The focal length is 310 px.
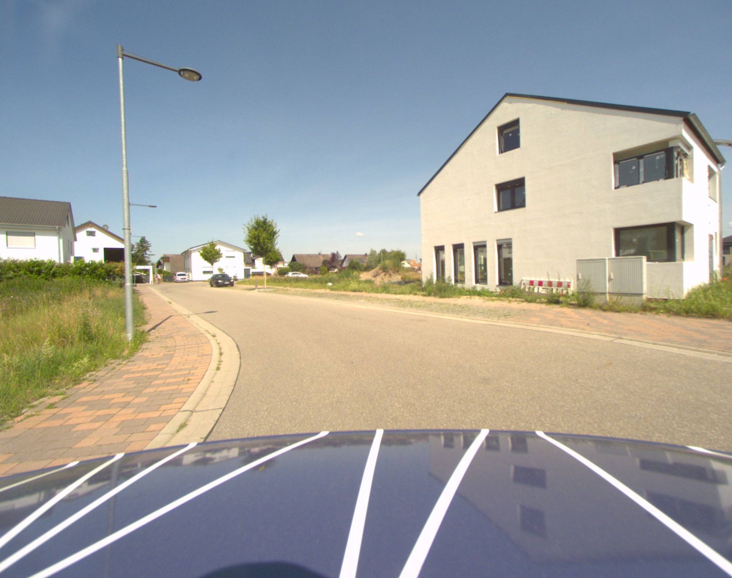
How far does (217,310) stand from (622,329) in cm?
1412

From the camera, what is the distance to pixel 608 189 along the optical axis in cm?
1111

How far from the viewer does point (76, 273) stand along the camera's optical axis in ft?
65.8

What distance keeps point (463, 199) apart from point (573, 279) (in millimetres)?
9192

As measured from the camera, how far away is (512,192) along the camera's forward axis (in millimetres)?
14440

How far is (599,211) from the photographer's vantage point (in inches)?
448

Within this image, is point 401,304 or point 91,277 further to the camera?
point 91,277

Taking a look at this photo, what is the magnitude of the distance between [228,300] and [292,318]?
936 cm

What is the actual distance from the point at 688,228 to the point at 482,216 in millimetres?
7715

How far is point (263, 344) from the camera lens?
7340mm

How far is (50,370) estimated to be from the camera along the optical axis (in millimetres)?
4984

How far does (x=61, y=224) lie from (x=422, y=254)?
3230 cm

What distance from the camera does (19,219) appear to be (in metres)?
28.0

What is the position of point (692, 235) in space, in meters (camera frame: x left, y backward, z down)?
(-11.90, -10.65, -1.95)

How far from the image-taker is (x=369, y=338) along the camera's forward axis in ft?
23.8

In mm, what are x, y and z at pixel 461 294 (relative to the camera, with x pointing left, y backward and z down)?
(-4216, -13395, 232)

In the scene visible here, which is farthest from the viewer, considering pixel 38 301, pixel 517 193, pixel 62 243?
pixel 62 243

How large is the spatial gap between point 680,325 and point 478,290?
957 cm

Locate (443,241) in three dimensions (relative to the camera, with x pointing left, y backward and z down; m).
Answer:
(-4.60, -17.90, -2.76)

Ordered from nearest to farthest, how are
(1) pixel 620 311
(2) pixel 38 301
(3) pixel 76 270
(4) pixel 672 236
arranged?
(1) pixel 620 311 → (4) pixel 672 236 → (2) pixel 38 301 → (3) pixel 76 270

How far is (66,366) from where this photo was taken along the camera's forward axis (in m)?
5.35

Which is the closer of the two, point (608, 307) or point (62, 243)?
point (608, 307)

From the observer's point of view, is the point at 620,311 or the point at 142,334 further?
the point at 142,334
